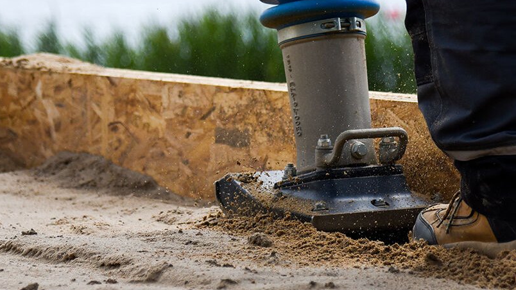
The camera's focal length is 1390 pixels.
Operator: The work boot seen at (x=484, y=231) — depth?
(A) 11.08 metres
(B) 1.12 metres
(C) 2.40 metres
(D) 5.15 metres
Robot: C
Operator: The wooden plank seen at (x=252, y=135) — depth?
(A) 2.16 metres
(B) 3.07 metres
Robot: B
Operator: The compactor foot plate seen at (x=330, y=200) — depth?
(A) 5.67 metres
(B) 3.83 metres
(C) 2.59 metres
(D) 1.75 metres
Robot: C
